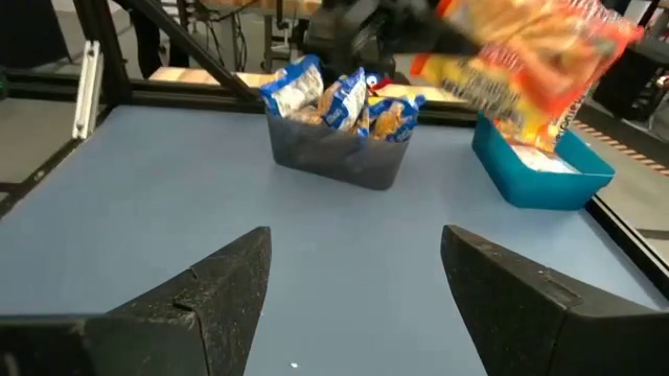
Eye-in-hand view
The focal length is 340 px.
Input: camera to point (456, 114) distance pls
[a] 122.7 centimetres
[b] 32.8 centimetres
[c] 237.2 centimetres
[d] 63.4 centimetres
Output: [d] 63.4 centimetres
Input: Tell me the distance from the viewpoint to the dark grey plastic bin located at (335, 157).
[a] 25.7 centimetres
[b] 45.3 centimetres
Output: [b] 45.3 centimetres
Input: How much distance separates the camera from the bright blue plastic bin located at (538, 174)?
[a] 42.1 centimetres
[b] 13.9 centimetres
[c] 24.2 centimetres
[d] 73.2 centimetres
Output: [a] 42.1 centimetres
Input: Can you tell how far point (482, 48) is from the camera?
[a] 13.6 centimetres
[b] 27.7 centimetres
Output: [b] 27.7 centimetres
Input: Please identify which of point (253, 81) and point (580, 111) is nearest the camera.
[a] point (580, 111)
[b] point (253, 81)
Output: [b] point (253, 81)
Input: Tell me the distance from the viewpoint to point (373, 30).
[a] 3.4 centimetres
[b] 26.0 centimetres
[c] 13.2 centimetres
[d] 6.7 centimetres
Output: [b] 26.0 centimetres
